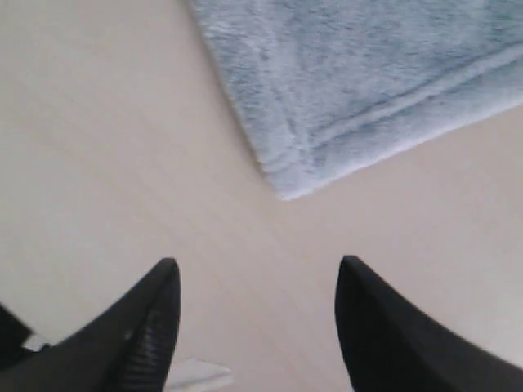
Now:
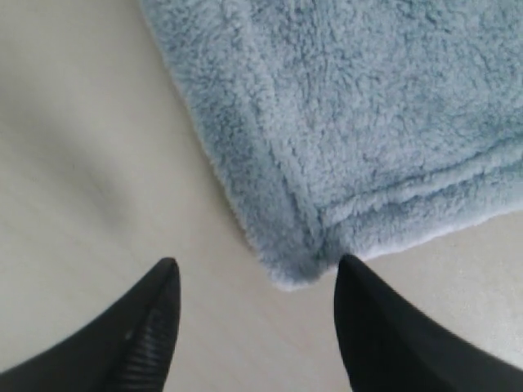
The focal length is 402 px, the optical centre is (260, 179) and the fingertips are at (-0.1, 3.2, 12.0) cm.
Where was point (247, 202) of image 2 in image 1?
[256, 126]
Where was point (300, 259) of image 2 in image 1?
[296, 173]
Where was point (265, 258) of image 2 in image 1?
[270, 174]
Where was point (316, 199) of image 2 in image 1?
[308, 125]
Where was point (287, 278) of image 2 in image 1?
[286, 190]
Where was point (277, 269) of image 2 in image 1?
[279, 182]
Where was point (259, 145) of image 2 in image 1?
[266, 83]
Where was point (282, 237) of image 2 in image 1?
[282, 155]
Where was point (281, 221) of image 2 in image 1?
[281, 142]
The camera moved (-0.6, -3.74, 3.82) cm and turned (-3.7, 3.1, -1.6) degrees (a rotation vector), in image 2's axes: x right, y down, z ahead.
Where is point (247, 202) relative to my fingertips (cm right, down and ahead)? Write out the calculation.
Match in image 1: (256, 126)
Lens distortion: small
Corrected for the turn = (256, 126) rotated by (3.7, -3.1, 1.6) degrees = (236, 99)
Disparity in y = 99 − 202 = -103 px
Pixels from centre = 99 − 179 = -80 px
Depth = (focal length × move down − pixels from centre × move ahead) / disparity = (402 × (-3.74) − (-80) × 3.82) / (-103) = (-1503.48 − (-305.6)) / (-103) = -1197.88 / (-103) = 11.6 cm
Right of the camera = (x − centre x) × depth / focal length = (247 − 260) × 11.6 / 402 = -0.4 cm
Down from the camera = (y − centre y) × depth / focal length = (202 − 179) × 11.6 / 402 = 0.7 cm
From the fingertips = (right, down, depth) − fingertips = (-0.4, 0.7, 11.6) − (-0.1, 3.2, 12.0) = (-0.3, -2.5, -0.4) cm
Is that point where the fingertips would close? no
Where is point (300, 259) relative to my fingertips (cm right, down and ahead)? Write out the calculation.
Match in image 1: (296, 173)
Lens distortion: small
Corrected for the turn = (296, 173) rotated by (3.7, -3.1, 1.6) degrees = (275, 148)
Disparity in y = 148 − 259 = -111 px
Pixels from centre = 148 − 179 = -31 px
Depth = (focal length × move down − pixels from centre × move ahead) / disparity = (402 × (-3.74) − (-31) × 3.82) / (-111) = (-1503.48 − (-118.42)) / (-111) = -1385.06 / (-111) = 12.5 cm
Right of the camera = (x − centre x) × depth / focal length = (300 − 260) × 12.5 / 402 = 1.2 cm
Down from the camera = (y − centre y) × depth / focal length = (259 − 179) × 12.5 / 402 = 2.5 cm
From the fingertips = (right, down, depth) − fingertips = (1.2, 2.5, 12.5) − (-0.1, 3.2, 12.0) = (1.3, -0.7, 0.5) cm
Is that point where the fingertips would close? maybe
